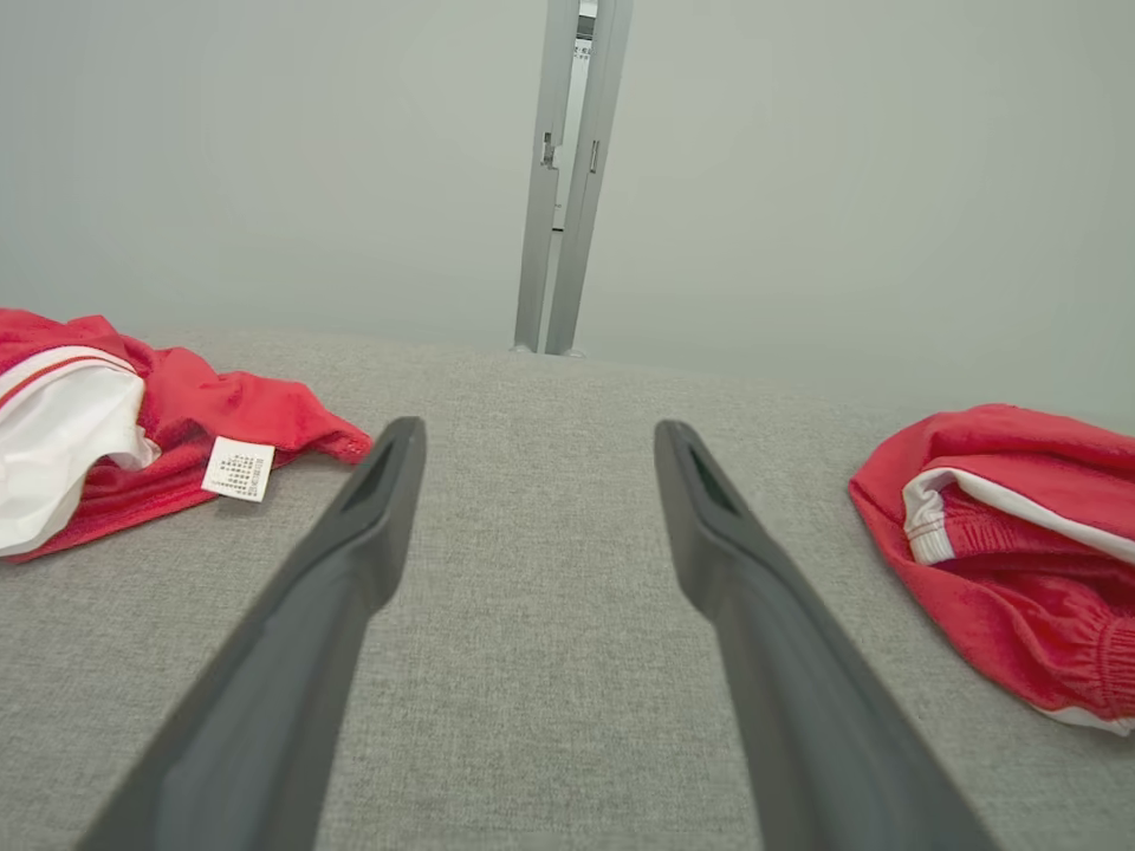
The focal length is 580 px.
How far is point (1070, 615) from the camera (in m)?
0.225
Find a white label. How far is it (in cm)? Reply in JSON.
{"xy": [238, 468], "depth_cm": 26.5}
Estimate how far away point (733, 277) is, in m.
0.735
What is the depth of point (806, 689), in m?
0.060
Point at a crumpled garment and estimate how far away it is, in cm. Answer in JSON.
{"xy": [26, 427], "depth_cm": 26.6}
